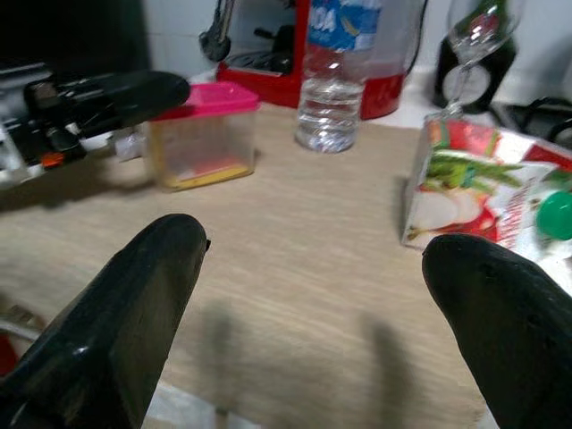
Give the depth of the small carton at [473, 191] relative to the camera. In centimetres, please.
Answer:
Approximately 19.4 centimetres
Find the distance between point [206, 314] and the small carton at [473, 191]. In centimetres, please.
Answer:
Approximately 15.5 centimetres
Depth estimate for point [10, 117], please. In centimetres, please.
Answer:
Approximately 19.2 centimetres
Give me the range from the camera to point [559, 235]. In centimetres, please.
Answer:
Approximately 19.1 centimetres
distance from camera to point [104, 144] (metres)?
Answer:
Approximately 0.316 metres
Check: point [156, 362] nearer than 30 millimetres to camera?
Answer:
No
